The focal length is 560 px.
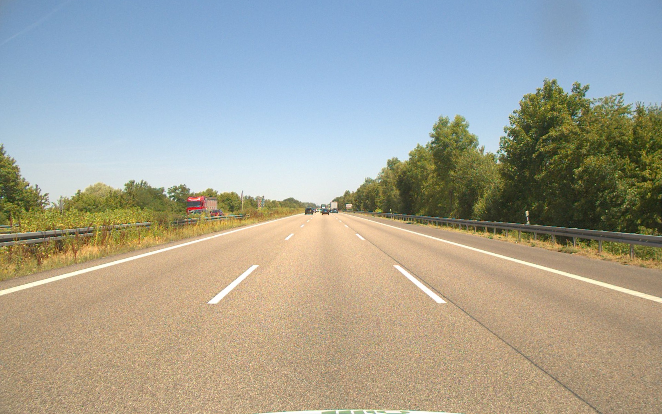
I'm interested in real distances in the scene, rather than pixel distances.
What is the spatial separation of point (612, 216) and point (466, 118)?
29268mm

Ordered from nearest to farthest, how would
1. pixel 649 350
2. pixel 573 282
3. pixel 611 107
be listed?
pixel 649 350 < pixel 573 282 < pixel 611 107

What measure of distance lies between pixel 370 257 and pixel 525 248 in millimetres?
7309

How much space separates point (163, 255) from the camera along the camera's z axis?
17.7 metres

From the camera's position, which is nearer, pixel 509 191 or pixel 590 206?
pixel 590 206

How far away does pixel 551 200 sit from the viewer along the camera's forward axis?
33766 millimetres

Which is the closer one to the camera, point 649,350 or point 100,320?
point 649,350

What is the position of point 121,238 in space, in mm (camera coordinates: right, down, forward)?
(-7956, 1230, 20578)

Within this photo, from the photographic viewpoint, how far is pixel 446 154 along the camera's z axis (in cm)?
5108

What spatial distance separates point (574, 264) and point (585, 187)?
11.9 metres

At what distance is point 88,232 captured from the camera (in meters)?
19.3

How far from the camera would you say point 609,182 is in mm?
24328

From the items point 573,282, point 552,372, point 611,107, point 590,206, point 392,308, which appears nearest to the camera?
point 552,372

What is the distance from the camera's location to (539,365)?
5.37 m

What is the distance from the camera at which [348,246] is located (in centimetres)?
2187

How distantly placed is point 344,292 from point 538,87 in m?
30.8

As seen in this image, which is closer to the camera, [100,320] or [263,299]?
[100,320]

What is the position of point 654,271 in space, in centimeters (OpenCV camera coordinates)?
(776, 158, 1357)

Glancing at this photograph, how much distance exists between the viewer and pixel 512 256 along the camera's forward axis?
1753 centimetres

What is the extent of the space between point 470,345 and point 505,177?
33417 millimetres

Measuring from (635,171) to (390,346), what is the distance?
73.7 ft

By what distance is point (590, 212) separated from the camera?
25.2 m

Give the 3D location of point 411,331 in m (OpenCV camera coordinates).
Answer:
(0.94, 1.53, 6.99)
